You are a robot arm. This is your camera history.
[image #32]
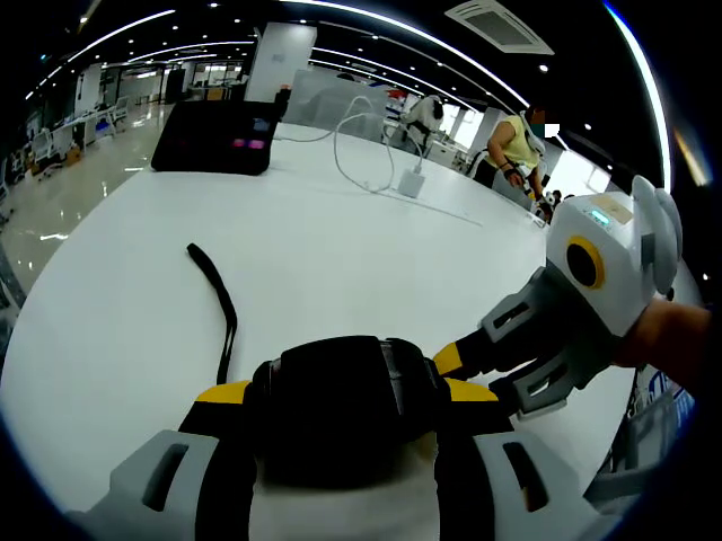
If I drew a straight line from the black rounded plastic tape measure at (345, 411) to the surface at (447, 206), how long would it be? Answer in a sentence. The black rounded plastic tape measure at (345, 411) and the surface at (447, 206) sit about 22.3in from each other.
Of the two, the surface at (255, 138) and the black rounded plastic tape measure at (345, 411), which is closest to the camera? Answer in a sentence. For the surface at (255, 138) versus the black rounded plastic tape measure at (345, 411), closer to the camera is the black rounded plastic tape measure at (345, 411).
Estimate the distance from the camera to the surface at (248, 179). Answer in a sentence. The distance from the camera to the surface at (248, 179) is 13.9in.
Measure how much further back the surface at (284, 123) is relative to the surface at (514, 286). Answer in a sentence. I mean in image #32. Behind the surface at (514, 286), at a greater camera distance, sits the surface at (284, 123), by 17.9in.
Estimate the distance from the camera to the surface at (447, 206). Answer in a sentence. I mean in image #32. Relative to the camera, the surface at (447, 206) sits at a depth of 21.4in.
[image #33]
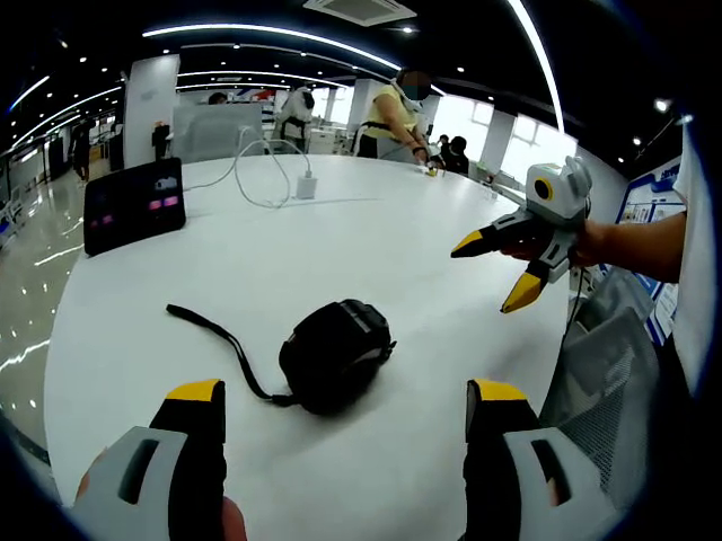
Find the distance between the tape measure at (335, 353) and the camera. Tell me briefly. The tape measure at (335, 353) is at a depth of 5.7in.
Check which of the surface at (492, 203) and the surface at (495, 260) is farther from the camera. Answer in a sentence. In this photo, of the surface at (492, 203) and the surface at (495, 260), the more distant one is the surface at (492, 203).
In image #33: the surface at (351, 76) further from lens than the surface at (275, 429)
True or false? True
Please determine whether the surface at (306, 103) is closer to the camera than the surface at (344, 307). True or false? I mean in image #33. False
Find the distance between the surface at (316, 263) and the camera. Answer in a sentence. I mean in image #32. The camera sees the surface at (316, 263) at a depth of 9.8in.
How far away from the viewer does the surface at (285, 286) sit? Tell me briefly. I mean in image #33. The surface at (285, 286) lies at roughly 11.9in from the camera.
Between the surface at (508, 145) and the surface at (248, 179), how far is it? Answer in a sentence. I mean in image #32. The segment joining the surface at (248, 179) and the surface at (508, 145) has a length of 56.6in.
